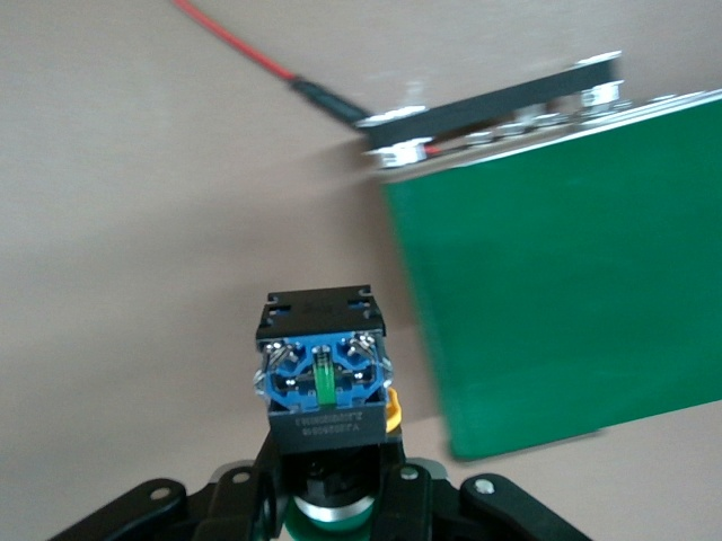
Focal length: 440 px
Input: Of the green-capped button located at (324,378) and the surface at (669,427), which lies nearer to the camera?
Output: The green-capped button located at (324,378).
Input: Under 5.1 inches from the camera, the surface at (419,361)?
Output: Nope.
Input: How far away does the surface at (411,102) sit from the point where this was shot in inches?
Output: Approximately 9.2 inches.
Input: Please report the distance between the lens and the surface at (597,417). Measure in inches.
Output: Approximately 8.7 inches.
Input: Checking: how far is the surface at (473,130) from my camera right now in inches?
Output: Approximately 7.3 inches.
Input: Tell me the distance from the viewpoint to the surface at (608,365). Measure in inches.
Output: Approximately 8.4 inches.
